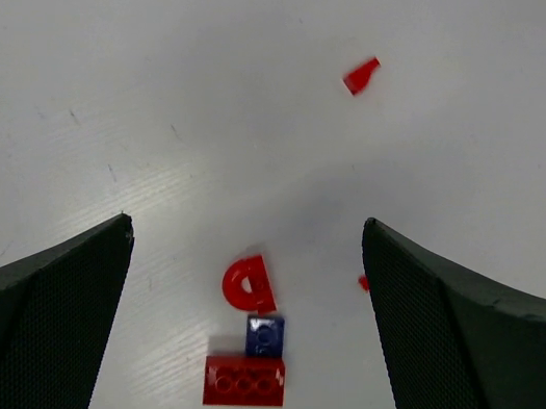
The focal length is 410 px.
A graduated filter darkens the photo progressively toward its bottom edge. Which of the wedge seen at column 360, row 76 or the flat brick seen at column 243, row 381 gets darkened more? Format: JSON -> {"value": "the flat brick"}
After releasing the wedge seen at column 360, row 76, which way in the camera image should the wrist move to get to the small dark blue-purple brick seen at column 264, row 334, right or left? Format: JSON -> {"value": "left"}
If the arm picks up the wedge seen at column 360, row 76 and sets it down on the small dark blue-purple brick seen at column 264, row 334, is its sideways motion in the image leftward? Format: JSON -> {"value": "yes"}
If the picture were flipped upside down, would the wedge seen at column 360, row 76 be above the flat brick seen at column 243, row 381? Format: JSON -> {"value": "no"}
